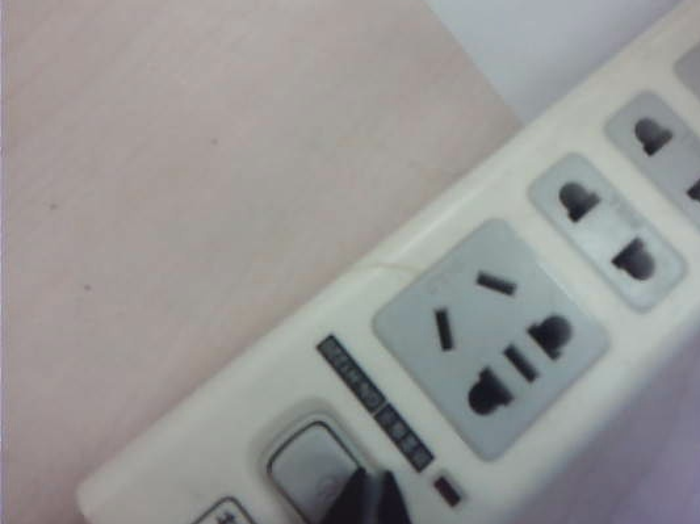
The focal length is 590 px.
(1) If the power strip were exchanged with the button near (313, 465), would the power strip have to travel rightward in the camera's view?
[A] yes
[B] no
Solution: [B] no
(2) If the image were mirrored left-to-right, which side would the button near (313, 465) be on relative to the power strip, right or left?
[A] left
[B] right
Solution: [B] right
